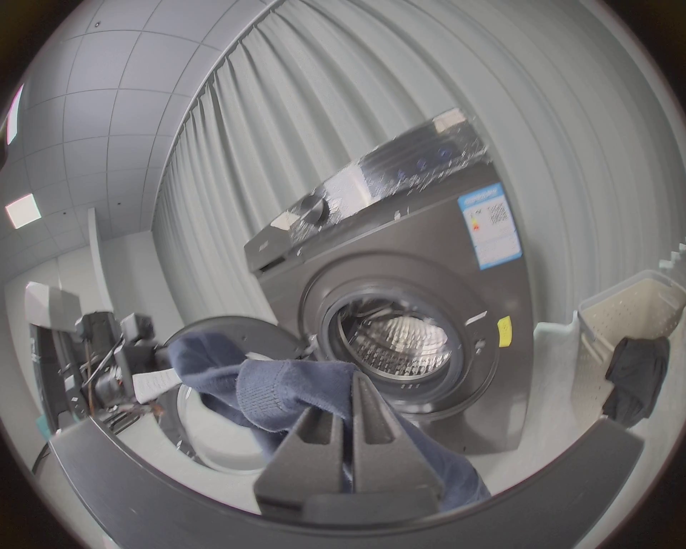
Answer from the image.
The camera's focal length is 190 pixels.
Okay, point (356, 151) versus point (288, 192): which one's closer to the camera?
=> Point (356, 151).
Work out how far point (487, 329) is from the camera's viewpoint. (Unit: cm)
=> About 25.8 cm.
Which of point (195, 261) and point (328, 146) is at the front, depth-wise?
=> Point (328, 146).
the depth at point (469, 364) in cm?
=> About 29.1 cm.
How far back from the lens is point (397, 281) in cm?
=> About 32.0 cm.
